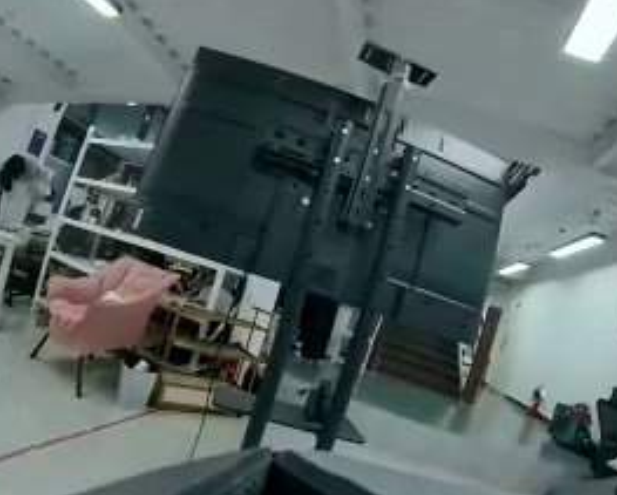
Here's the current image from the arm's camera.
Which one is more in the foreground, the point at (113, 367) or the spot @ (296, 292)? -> The spot @ (296, 292).
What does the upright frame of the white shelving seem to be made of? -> It seems to be made of white-painted metal.
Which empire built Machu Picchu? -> The Inca Empire
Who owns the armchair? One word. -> Unknown
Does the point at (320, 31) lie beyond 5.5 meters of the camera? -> No.
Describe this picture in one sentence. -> A tilted indoor view shows the back of a large black screen on a wheeled-style stand, with a pink armchair, white shelves and a red fire extinguisher in the room behind it.
